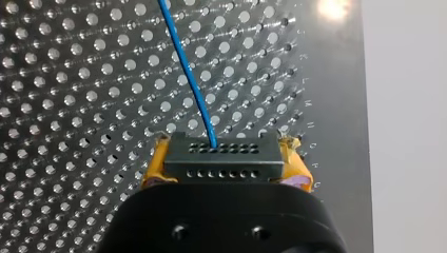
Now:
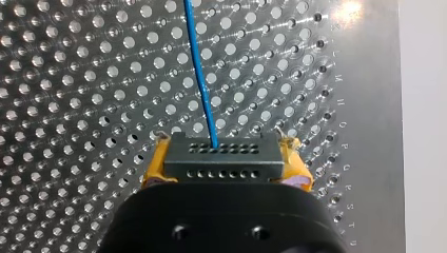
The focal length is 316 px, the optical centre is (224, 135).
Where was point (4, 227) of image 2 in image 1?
out of view
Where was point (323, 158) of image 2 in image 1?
hidden
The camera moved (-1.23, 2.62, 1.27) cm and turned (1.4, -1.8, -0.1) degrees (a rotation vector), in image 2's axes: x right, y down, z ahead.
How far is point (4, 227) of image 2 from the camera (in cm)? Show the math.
Same point in image 1: out of view, so can't triangulate
Depth by eye ~ 31.8 cm
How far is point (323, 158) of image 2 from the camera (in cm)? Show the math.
Same point in image 1: hidden, so can't triangulate
Depth by eye ~ 30.8 cm
